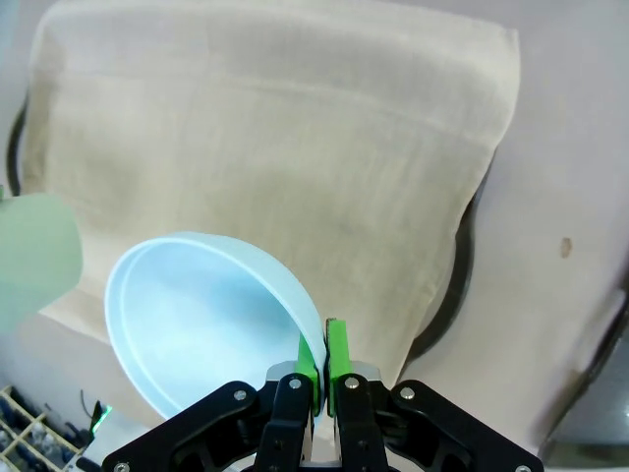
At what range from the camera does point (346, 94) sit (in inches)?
8.40

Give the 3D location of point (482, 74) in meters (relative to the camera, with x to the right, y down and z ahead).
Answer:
(0.100, -0.101, 0.182)

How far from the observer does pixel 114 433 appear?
47.2 centimetres

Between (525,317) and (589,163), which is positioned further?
(525,317)

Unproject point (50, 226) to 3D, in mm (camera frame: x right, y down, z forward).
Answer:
(-144, -9, 157)

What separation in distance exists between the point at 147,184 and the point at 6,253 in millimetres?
149

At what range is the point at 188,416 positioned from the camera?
3.58 inches

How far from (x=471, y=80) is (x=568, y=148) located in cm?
9.3

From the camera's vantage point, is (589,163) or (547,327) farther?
(547,327)

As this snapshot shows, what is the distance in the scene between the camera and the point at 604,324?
0.23m

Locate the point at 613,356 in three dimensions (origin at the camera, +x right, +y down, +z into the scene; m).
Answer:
(0.274, 0.105, 0.233)

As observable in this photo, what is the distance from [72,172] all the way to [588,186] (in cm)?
43.3

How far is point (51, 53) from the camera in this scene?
23.7 centimetres

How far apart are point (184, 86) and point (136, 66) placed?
0.05 m

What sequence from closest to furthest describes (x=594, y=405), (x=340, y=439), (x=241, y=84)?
(x=340, y=439)
(x=241, y=84)
(x=594, y=405)

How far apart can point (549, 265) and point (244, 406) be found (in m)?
0.24

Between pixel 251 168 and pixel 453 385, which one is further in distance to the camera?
pixel 453 385

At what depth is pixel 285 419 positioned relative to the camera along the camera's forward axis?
3.42 inches

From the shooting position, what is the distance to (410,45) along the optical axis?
188mm

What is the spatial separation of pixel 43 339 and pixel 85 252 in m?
0.20

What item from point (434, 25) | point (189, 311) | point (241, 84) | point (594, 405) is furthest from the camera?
point (594, 405)

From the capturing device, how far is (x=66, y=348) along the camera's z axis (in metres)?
0.36

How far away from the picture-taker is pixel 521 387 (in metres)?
0.26
